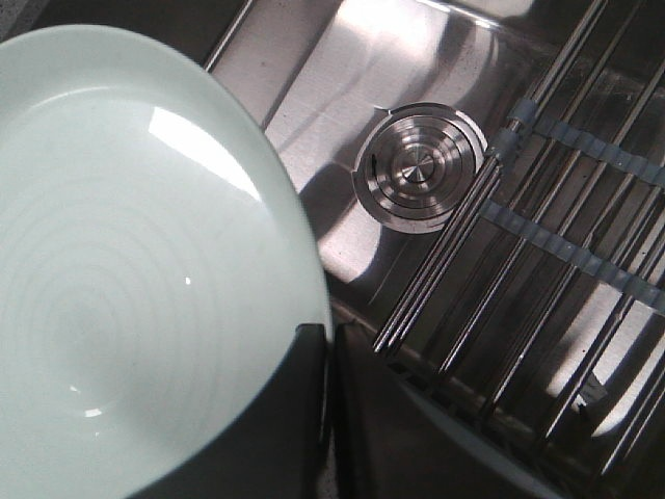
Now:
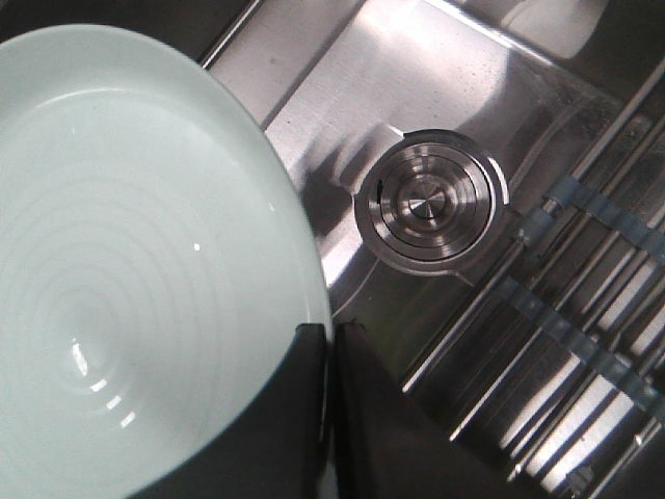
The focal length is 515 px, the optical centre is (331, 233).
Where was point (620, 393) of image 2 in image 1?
[599, 283]
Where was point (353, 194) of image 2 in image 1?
[352, 172]
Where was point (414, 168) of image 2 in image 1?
[402, 140]
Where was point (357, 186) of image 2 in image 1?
[356, 164]
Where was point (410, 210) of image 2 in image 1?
[404, 178]
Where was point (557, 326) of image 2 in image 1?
[538, 236]
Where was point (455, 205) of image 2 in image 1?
[443, 165]
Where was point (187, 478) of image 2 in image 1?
on the gripper
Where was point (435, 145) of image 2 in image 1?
[419, 117]
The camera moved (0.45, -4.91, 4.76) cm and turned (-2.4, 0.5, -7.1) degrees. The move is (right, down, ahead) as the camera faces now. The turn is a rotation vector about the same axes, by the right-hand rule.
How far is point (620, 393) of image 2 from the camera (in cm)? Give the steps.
Same point in image 1: (599, 283)
Lens distortion: small
With the camera's turn undone = (599, 283) rotated by (2.4, -0.5, 7.1) degrees = (585, 293)
Shift in y = 293 - 393 = -100 px
Pixels from centre = 293 - 233 = 60 px
Depth = (focal length * move down - pixels from centre * move ahead) / shift = (515 * (-4.91) - 60 * 4.76) / (-100) = (-2528.65 - 285.6) / (-100) = -2814.25 / (-100) = 28.1 cm
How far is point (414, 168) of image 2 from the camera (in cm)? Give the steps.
Same point in image 1: (402, 140)
Lens distortion: small
With the camera's turn undone = (402, 140) rotated by (2.4, -0.5, 7.1) degrees = (410, 127)
Shift in y = 127 - 168 = -41 px
Pixels from centre = 127 - 233 = -106 px
Depth = (focal length * move down - pixels from centre * move ahead) / shift = (515 * (-4.91) - (-106) * 4.76) / (-41) = (-2528.65 - (-504.56)) / (-41) = -2024.09 / (-41) = 49.4 cm
